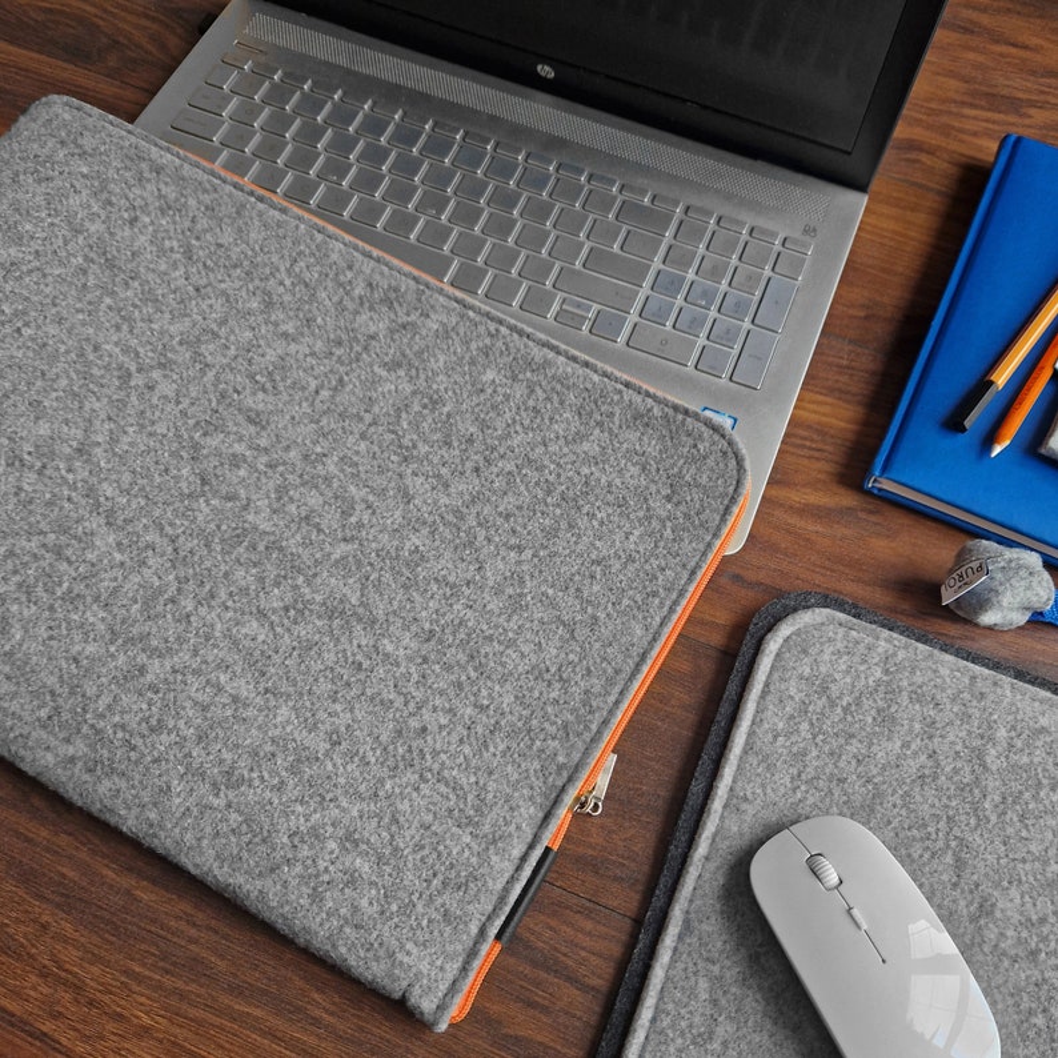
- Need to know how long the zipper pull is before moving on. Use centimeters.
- 3.0cm, roughly.
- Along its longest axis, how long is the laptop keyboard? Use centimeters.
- 33.4cm or so.
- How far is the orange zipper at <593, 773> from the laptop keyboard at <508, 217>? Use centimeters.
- 31.9cm or so.
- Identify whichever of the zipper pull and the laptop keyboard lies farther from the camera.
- The more distant is the laptop keyboard.
